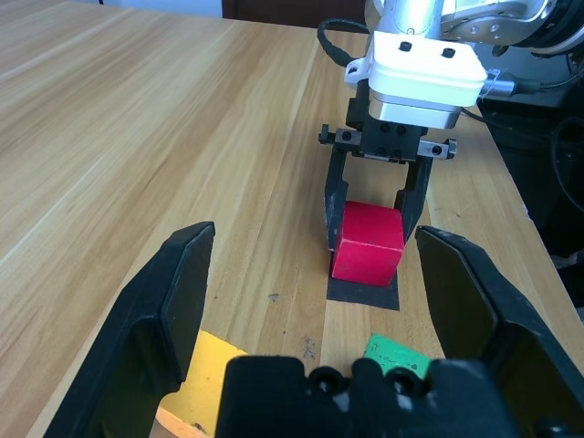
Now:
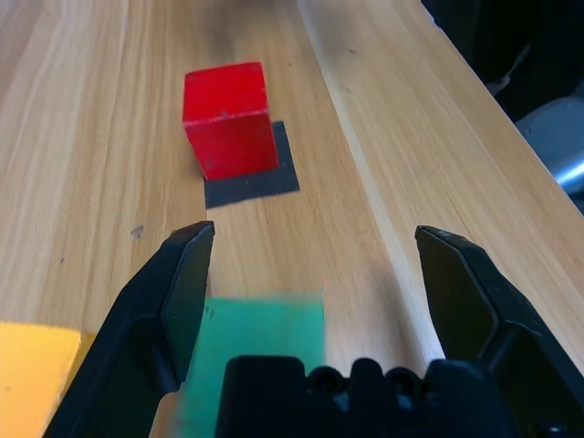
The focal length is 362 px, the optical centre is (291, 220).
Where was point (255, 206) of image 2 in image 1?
[364, 310]
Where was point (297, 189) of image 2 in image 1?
[397, 309]
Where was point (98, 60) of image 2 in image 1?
[265, 156]
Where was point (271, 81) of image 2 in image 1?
hidden
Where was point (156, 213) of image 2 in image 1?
[289, 288]
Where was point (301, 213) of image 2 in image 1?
[398, 329]
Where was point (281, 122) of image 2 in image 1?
hidden
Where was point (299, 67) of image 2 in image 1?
hidden
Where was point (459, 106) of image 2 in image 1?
[537, 290]
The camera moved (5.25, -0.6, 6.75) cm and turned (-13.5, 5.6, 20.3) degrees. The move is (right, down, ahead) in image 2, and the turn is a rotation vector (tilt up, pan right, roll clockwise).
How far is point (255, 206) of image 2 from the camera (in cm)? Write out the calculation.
In image 1: (364, 310)
Lens distortion: small
With the camera's turn undone = (364, 310) rotated by (13.5, -5.6, -20.3) degrees = (338, 200)
Disparity in x = 338 − 255 = 83 px
Pixels from centre = 338 − 291 = 47 px
Depth = (focal length × move right − pixels from centre × move ahead) / disparity = (362 × 5.25 − 47 × 6.75) / 83 = (1900.5 − 317.25) / 83 = 1583.25 / 83 = 19.1 cm
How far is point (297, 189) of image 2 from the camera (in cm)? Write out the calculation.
In image 1: (397, 309)
Lens distortion: small
With the camera's turn undone = (397, 309) rotated by (13.5, -5.6, -20.3) degrees = (367, 188)
Disparity in x = 367 − 297 = 70 px
Pixels from centre = 367 − 291 = 76 px
Depth = (focal length × move right − pixels from centre × move ahead) / disparity = (362 × 5.25 − 76 × 6.75) / 70 = (1900.5 − 513) / 70 = 1387.5 / 70 = 19.8 cm
